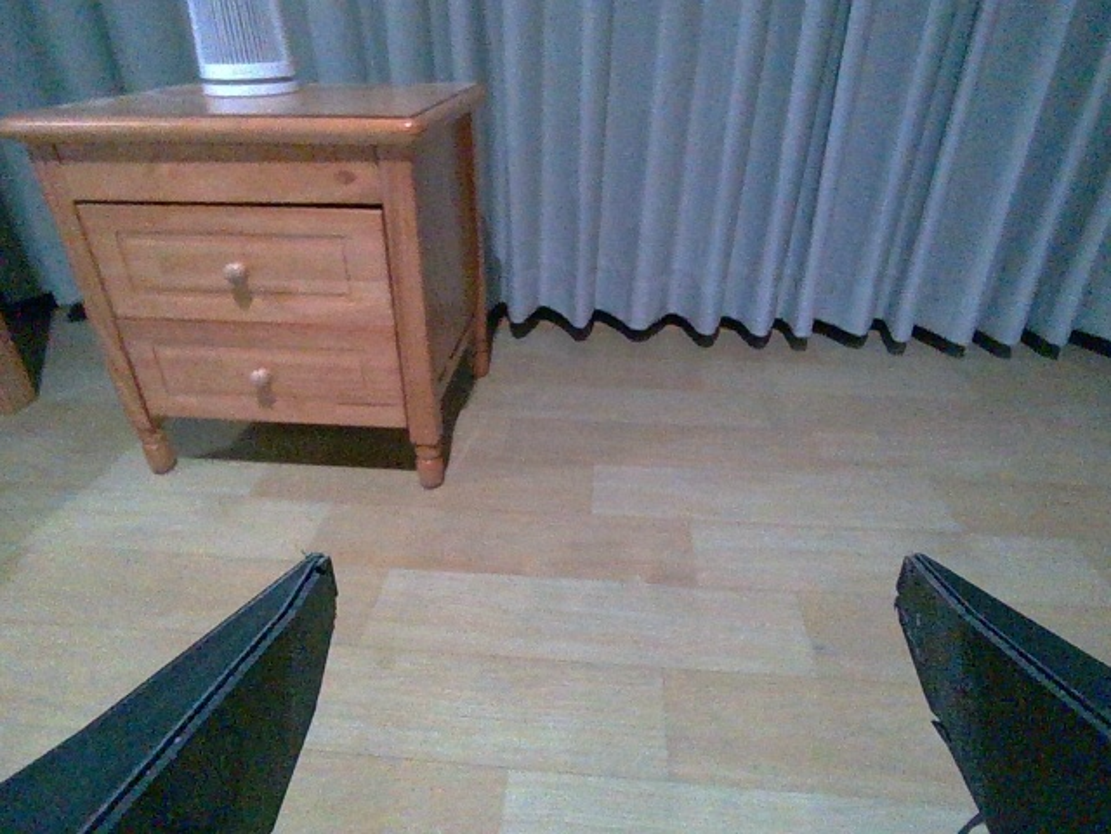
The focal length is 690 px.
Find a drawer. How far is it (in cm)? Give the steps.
Pixel: (170, 261)
Edges: (96, 260), (386, 268)
Size in the image = √((386 − 96)² + (268 − 260)²) = 290 px
Physical size ≈ 35.5 cm
Distance from the camera = focal length × physical size ÷ size in the image = 690 × 35.5 ÷ 290 = 84.5 cm
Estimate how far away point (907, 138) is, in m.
1.01
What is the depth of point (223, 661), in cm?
7.6
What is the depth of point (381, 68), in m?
1.06
